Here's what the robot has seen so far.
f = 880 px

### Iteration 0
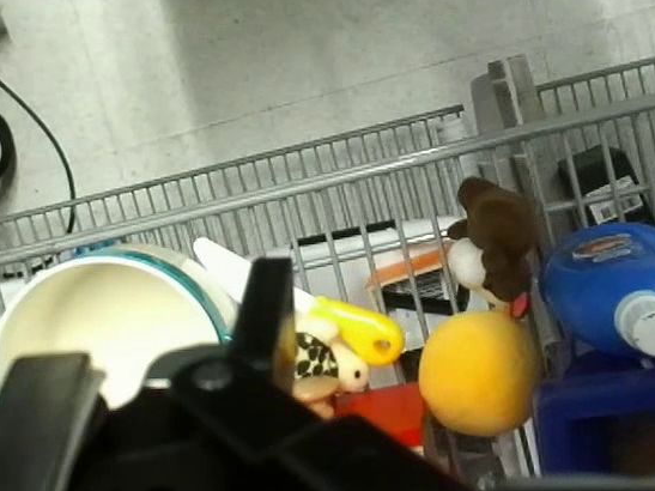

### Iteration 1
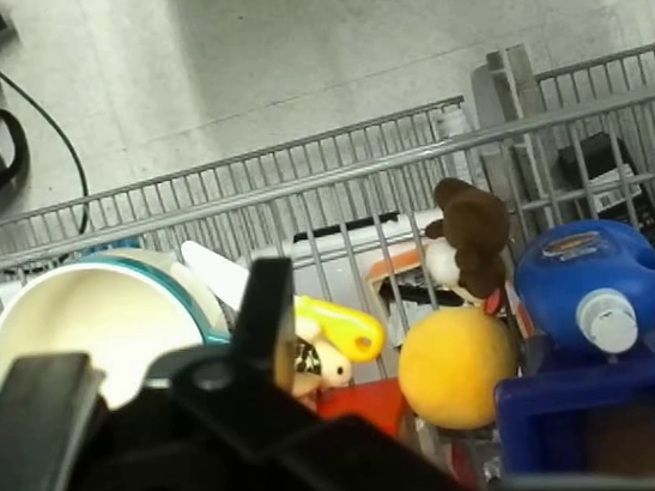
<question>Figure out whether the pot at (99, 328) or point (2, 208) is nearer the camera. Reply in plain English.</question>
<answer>Measured from the camera, the closer of point (2, 208) and the pot at (99, 328) is the pot at (99, 328).</answer>
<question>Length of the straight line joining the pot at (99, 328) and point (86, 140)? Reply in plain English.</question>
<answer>The real-world distance between the pot at (99, 328) and point (86, 140) is approximately 81.7 centimetres.</answer>
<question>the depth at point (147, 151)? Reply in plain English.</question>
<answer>Measured from the camera, point (147, 151) is 126.6 centimetres away.</answer>
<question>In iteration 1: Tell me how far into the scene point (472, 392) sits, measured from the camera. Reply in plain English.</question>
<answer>The distance between the lens and point (472, 392) is 45.0 centimetres.</answer>
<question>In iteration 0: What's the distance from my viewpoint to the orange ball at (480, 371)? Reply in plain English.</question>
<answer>The orange ball at (480, 371) lies at roughly 43.7 centimetres from the camera.</answer>
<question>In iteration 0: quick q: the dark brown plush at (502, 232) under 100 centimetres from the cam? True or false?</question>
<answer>True.</answer>
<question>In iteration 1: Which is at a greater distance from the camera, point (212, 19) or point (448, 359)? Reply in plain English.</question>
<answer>In terms of distance to the camera, between point (212, 19) and point (448, 359) the larger belongs to point (212, 19).</answer>
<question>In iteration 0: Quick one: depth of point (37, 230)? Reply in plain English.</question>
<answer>The camera's distance to point (37, 230) comes out to 126.3 centimetres.</answer>
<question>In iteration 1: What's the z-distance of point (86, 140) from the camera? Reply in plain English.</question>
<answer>From the lens, point (86, 140) is about 128.0 centimetres away.</answer>
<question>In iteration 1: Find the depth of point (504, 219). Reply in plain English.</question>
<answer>Point (504, 219) appears at a camera distance of 46.1 centimetres.</answer>
